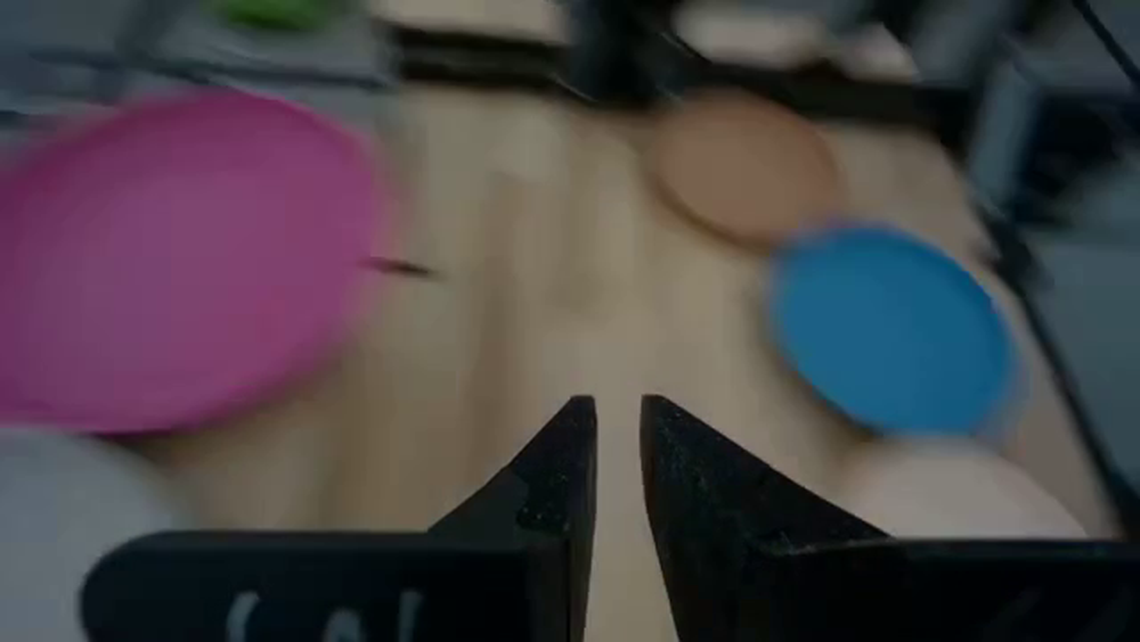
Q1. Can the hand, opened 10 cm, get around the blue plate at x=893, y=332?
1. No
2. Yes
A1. 1

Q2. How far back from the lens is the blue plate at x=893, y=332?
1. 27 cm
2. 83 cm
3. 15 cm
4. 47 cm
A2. 4

